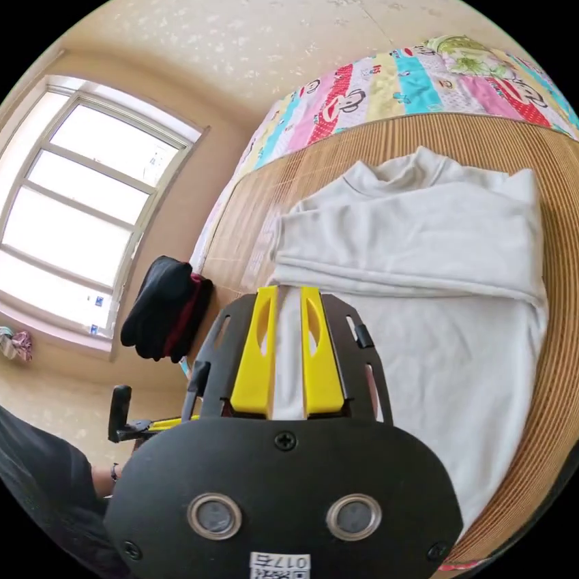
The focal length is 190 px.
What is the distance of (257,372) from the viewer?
69mm

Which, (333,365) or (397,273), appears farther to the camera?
(397,273)

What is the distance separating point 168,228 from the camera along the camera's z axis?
1.29m

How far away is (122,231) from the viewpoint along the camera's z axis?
1.15m

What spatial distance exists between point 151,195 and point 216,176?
565 mm

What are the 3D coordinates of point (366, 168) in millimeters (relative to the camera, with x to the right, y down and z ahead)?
(160, -250, 332)

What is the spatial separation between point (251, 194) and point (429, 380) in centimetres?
80.6

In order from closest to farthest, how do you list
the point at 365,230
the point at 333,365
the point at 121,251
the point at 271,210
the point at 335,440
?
1. the point at 335,440
2. the point at 333,365
3. the point at 365,230
4. the point at 271,210
5. the point at 121,251

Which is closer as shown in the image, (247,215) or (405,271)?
(405,271)

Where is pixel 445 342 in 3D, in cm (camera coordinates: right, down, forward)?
(20.3, 6.7, 19.3)

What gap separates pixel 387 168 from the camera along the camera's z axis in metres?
0.31

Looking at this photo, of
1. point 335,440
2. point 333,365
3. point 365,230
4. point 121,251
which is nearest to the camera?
point 335,440

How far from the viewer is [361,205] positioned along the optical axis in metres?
0.33

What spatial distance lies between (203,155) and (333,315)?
5.827 feet

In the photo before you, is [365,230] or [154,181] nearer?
[365,230]

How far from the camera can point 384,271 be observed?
268 mm

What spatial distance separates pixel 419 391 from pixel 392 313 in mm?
116

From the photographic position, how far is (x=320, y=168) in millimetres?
466

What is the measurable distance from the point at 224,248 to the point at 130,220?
118.0 centimetres

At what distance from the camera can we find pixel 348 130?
17.07 inches

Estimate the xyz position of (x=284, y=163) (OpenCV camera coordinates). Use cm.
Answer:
(-1.7, -46.7, 62.1)

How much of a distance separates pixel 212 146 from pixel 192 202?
1.727 feet

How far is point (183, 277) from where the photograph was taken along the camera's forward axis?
0.60m
